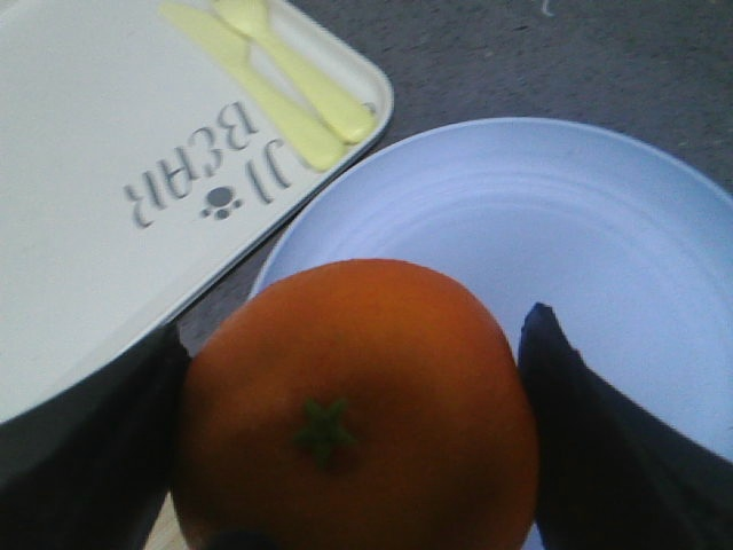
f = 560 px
Q: Estimate the camera's range to the spot at (564,224).
A: ~10.5 inches.
Q: Determine whether the spot at (514,267) or the spot at (612,79) is closer to the camera.
A: The spot at (514,267).
Q: Of the spot at (683,206) and the spot at (217,419), which is a longer way from the camera?
A: The spot at (683,206).
Q: Give me the depth of the spot at (612,520).
A: ~3.2 inches.
Q: If you measured straight from the spot at (514,267) to the spot at (217,419) with a ruler, what would you get?
A: ~7.6 inches.
